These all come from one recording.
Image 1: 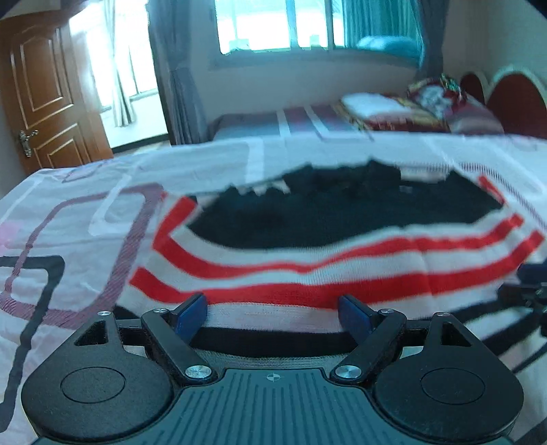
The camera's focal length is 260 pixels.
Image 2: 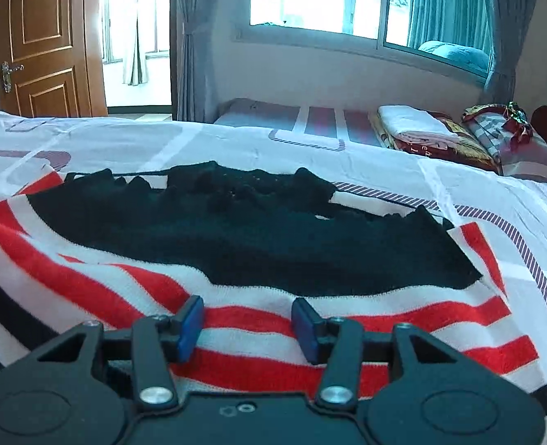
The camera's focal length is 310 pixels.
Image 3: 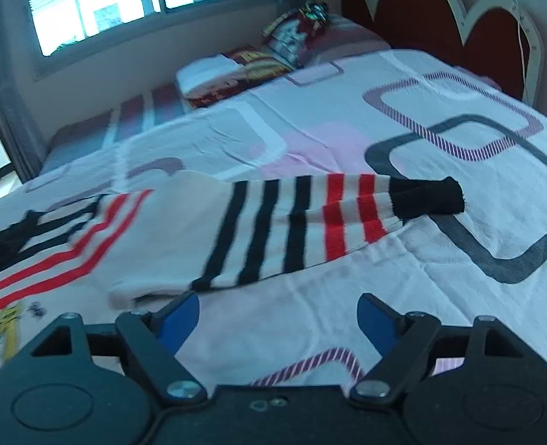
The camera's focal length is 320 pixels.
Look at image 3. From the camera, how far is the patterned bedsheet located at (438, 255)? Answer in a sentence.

The patterned bedsheet located at (438, 255) is at a depth of 0.262 meters.

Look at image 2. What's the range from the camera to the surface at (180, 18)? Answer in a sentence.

By my estimate, the surface at (180, 18) is 1.452 meters from the camera.

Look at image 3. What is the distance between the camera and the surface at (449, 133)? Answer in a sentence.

The distance from the camera to the surface at (449, 133) comes out to 0.410 meters.

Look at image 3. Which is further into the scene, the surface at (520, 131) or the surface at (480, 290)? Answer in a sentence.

Measured from the camera, the farther of the surface at (520, 131) and the surface at (480, 290) is the surface at (520, 131).

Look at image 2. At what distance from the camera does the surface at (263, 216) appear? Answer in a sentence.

The surface at (263, 216) sits 0.250 meters from the camera.

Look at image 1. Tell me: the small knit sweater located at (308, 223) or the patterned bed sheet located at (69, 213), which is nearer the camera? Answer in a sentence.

Between the small knit sweater located at (308, 223) and the patterned bed sheet located at (69, 213), the lens is nearest to the small knit sweater.

